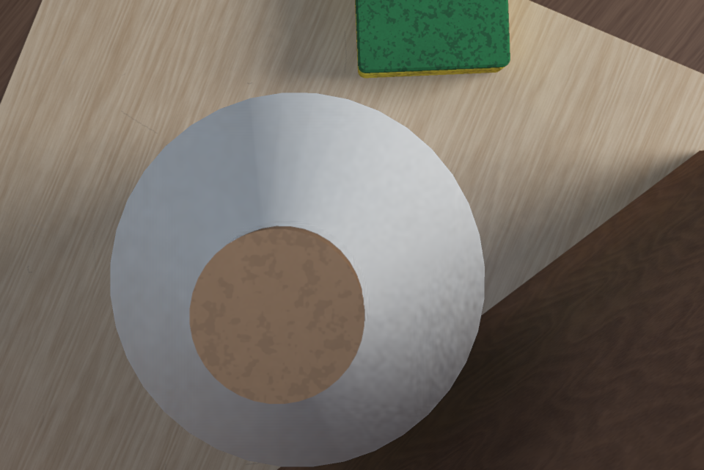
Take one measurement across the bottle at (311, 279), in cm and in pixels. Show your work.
Real size: about 8.7 cm
Edge pixels: (110, 275), (484, 284)
Size in pixels = sqrt((484 - 110)^2 + (284 - 275)^2) = 374 px
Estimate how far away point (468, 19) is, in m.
0.489
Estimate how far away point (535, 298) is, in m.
0.472
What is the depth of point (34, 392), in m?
0.524
